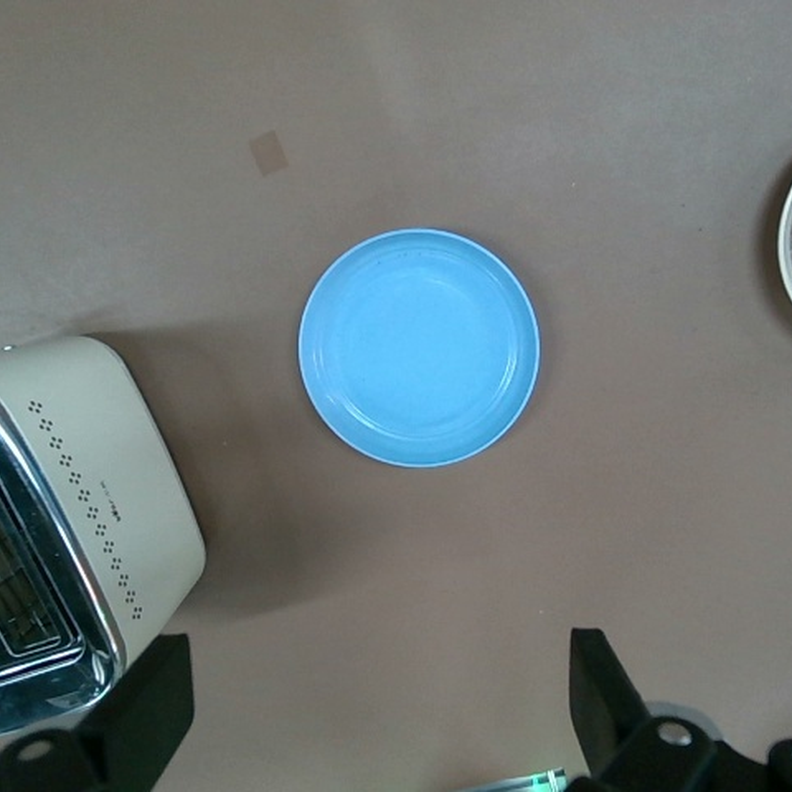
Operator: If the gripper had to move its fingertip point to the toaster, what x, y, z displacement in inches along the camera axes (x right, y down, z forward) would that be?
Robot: (-9.2, -0.8, 9.0)
